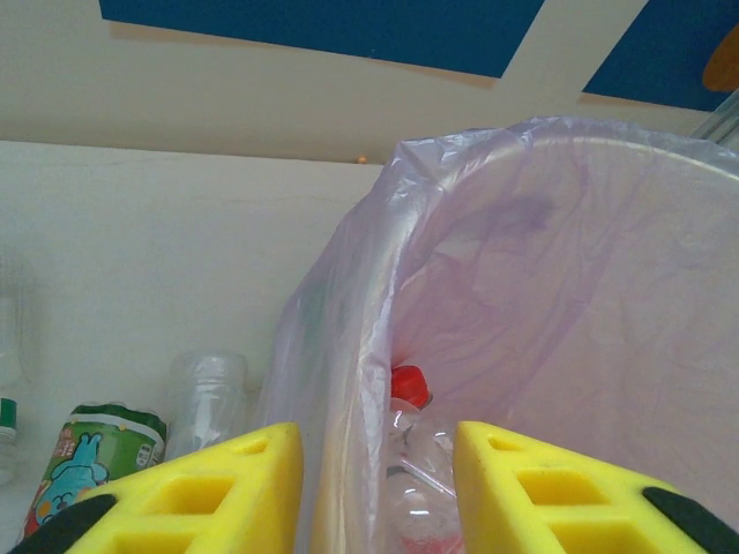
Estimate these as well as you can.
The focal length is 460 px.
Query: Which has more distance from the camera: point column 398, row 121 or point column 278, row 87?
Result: point column 398, row 121
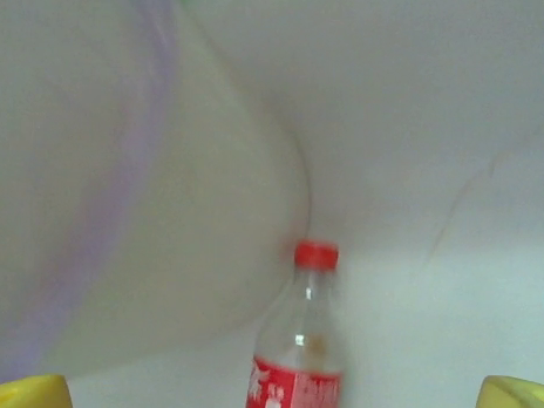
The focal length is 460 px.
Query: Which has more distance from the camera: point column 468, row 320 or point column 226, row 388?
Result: point column 226, row 388
